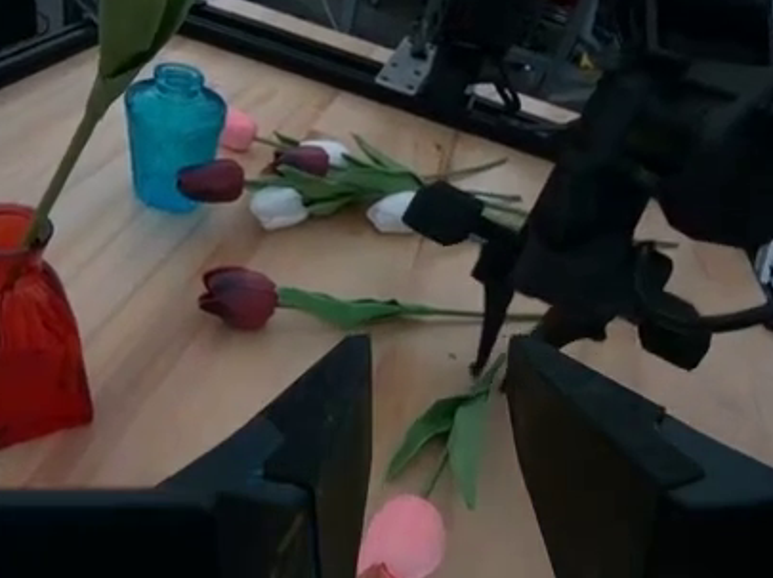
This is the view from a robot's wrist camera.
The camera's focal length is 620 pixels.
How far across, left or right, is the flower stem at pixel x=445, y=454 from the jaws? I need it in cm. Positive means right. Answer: +2.3
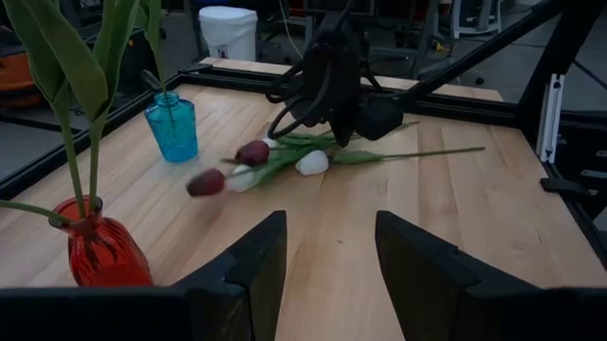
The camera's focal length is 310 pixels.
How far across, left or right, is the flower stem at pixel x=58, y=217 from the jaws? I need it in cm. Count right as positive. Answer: -20.8
